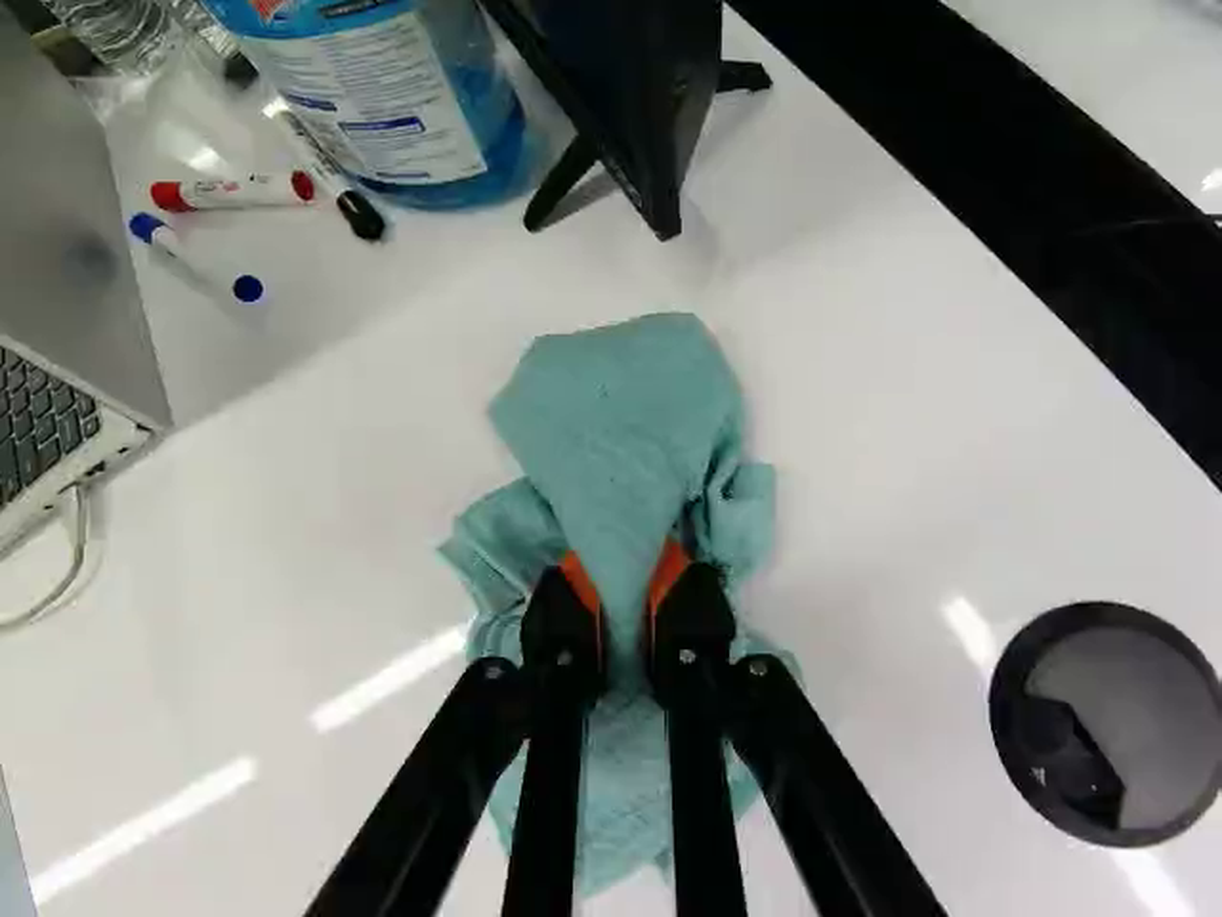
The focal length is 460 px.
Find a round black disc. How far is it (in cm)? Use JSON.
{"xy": [1125, 707], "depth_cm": 16.9}
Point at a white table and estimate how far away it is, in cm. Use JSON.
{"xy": [879, 480], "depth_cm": 20.2}
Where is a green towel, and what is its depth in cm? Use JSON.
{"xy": [621, 413], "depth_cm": 16.3}
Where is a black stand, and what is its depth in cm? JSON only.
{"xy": [621, 75], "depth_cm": 14.2}
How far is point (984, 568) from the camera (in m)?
0.19
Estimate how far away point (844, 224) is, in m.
0.23
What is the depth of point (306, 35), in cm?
17.5
